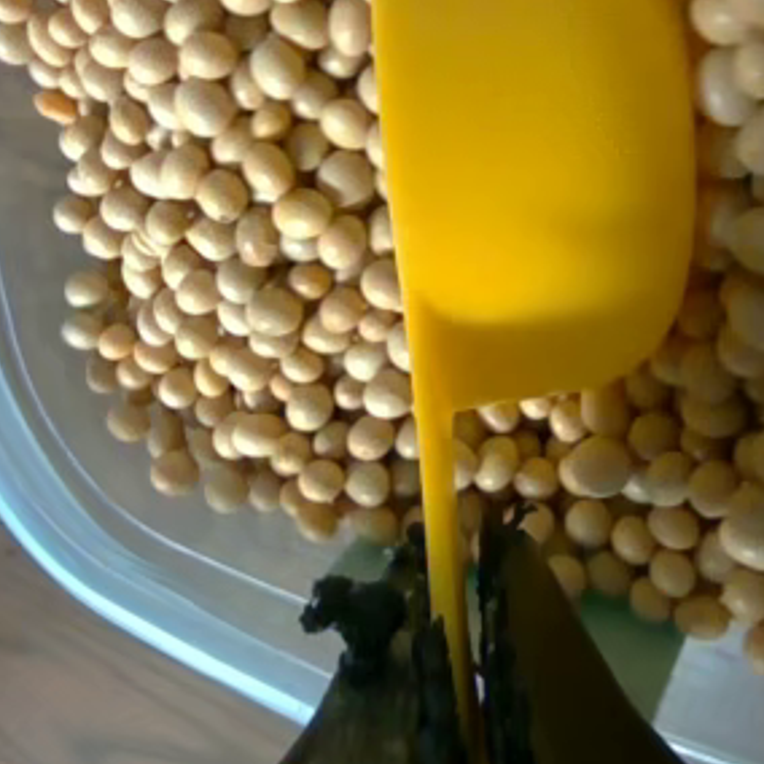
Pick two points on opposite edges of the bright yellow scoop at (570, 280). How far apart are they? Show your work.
Actual size ≈ 2.9 cm
Endpoints: (404, 295), (686, 270)
Size in pixels = √((686 - 404)² + (295 - 270)²) = 283 px
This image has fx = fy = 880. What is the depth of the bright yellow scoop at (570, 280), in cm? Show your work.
Depth = focal length × actual size / size in pixels = 880 × 2.9 / 283 = 9.0 cm
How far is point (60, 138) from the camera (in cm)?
12.8
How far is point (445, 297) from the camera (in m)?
0.09
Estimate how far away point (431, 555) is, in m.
0.08
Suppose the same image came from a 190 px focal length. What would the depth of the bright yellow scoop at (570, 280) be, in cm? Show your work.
Depth = focal length × actual size / size in pixels = 190 × 2.9 / 283 = 1.9 cm
